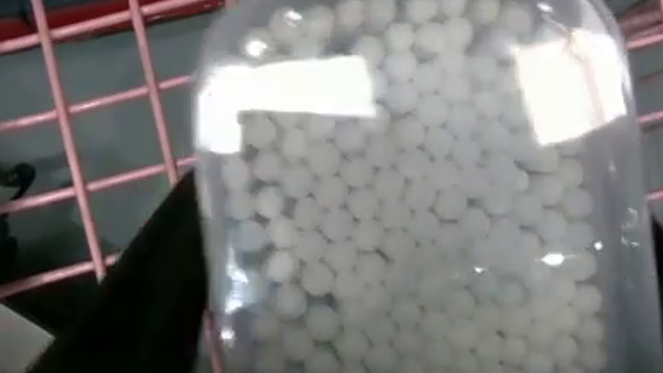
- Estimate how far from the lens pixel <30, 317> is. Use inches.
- Roughly 22 inches.
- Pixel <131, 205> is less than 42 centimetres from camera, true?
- no
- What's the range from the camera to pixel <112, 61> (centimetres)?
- Pixel <112, 61> sits about 77 centimetres away.
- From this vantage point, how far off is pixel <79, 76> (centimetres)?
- Estimated at 76 centimetres.
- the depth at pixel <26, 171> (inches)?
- Close to 25 inches.
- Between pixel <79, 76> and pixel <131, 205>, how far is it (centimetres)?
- The distance is about 19 centimetres.
